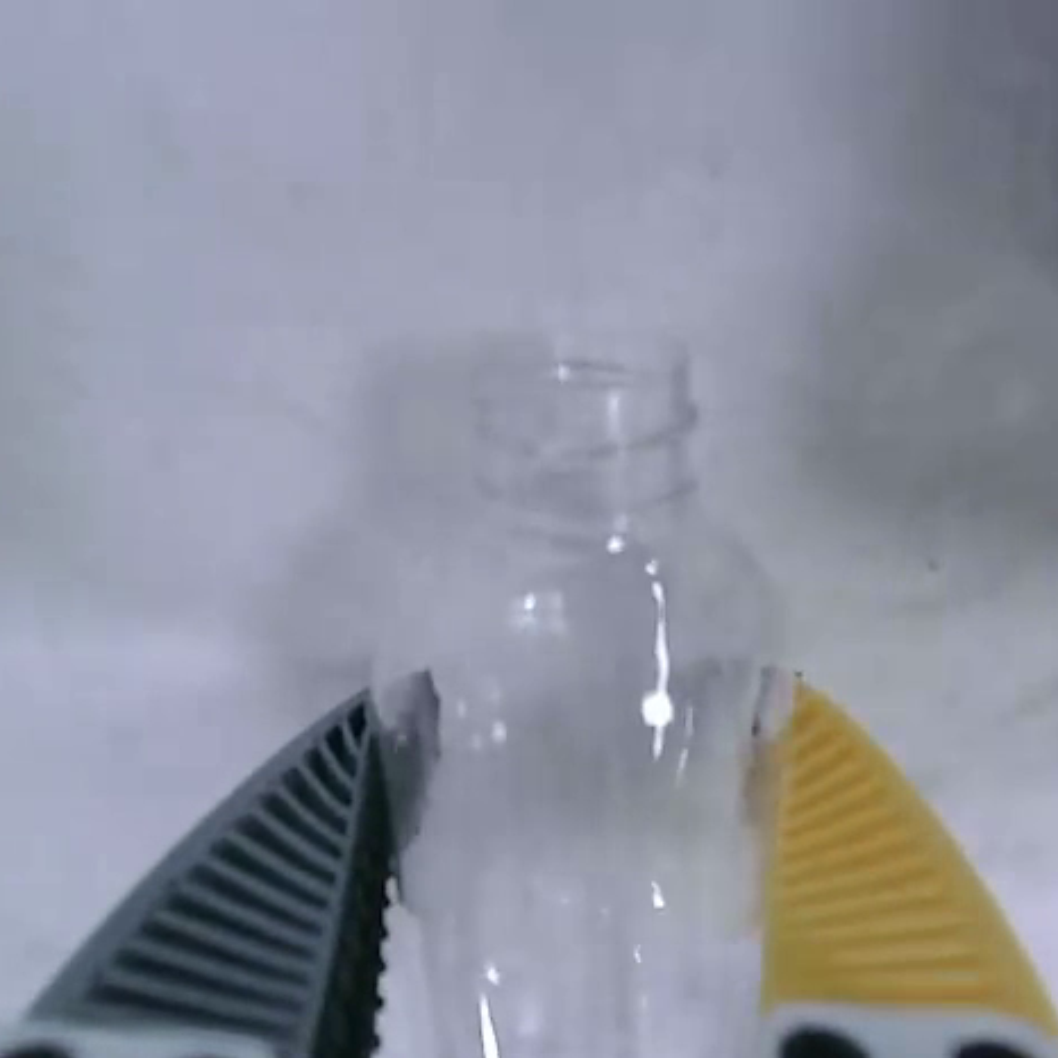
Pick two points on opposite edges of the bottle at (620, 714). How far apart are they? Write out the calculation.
Actual span ≈ 4.9 cm
Edge pixels: (382, 714), (754, 714)
Apparent span = 754 - 382 = 372 px
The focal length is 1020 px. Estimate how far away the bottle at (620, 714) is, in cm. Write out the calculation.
Depth = focal length * actual span / apparent span = 1020 * 4.9 / 372 = 13.4 cm
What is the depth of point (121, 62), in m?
0.093
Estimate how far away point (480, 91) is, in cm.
9.4
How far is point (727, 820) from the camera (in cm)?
13.0
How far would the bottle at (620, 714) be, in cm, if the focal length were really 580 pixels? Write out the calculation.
Depth = focal length * actual span / apparent span = 580 * 4.9 / 372 = 7.6 cm
